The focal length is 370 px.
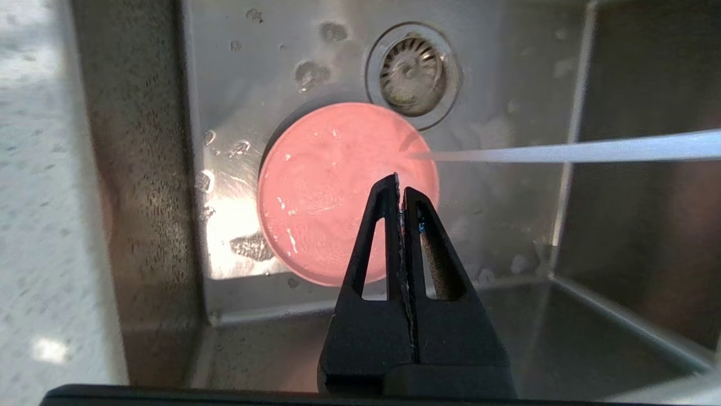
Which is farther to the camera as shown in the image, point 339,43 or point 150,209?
point 339,43

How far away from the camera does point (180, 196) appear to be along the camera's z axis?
315 mm

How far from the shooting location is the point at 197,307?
361mm

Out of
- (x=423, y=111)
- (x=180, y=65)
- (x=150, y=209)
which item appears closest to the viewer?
(x=150, y=209)

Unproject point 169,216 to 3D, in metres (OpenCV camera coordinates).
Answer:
(-0.151, 0.007, 0.281)

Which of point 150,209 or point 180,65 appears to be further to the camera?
point 180,65

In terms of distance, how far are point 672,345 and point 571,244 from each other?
6.02 inches

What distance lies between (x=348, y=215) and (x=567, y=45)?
0.360 m

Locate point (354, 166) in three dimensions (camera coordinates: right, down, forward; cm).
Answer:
(-1.1, -4.3, 39.3)

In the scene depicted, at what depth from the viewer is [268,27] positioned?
1.176 ft

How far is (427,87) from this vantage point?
42.5cm

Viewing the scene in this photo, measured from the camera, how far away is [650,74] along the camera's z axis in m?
0.413

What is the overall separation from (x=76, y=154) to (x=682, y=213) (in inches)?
20.17

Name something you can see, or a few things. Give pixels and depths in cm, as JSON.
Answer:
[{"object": "drain", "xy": [413, 70], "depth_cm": 41.6}, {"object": "pink plate", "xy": [332, 192], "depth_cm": 39.0}, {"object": "sink", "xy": [146, 168], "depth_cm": 23.4}]

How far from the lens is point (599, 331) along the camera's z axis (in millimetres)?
424

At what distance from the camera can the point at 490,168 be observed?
46.8 centimetres

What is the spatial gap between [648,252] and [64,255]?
523 millimetres

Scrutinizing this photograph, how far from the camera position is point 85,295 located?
0.161 meters
